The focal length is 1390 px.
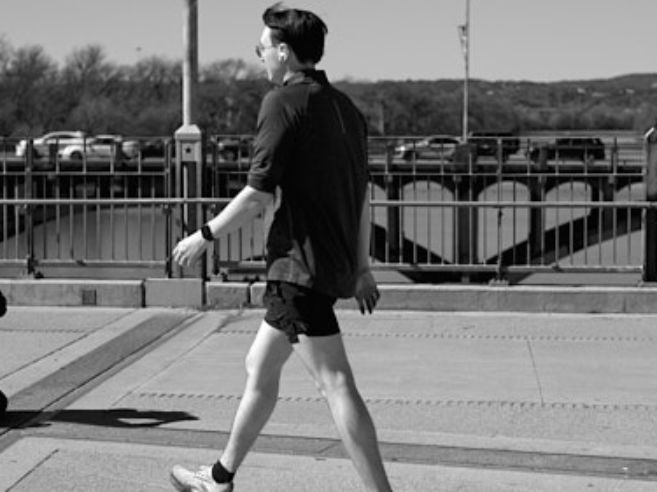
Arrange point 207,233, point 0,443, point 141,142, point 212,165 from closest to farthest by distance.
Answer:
point 207,233, point 0,443, point 212,165, point 141,142

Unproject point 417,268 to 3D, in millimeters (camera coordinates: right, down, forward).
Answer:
(897, 229, 13940)

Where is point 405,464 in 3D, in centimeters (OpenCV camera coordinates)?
(37, 106, 673)

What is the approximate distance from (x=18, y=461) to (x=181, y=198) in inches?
249

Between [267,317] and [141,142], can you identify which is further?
[141,142]

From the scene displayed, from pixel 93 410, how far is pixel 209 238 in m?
3.06

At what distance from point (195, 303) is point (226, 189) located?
6493mm

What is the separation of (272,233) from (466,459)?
2.00m

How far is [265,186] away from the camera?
5295 mm

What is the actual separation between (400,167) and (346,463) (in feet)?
63.7

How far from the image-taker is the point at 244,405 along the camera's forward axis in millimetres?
5589

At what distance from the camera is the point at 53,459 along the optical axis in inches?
269

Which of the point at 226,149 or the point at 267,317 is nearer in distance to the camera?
the point at 267,317

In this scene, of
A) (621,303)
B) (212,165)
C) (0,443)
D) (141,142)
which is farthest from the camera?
(141,142)

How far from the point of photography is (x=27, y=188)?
1790 centimetres

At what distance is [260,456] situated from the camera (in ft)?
22.6

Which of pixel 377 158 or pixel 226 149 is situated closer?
pixel 226 149

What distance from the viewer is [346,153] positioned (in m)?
5.43

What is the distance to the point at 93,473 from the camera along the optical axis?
259 inches

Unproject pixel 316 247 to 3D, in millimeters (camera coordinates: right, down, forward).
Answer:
(-48, 7, 5363)

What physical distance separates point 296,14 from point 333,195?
2.38 feet

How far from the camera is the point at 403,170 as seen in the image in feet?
83.9

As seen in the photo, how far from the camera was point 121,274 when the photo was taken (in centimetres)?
2164
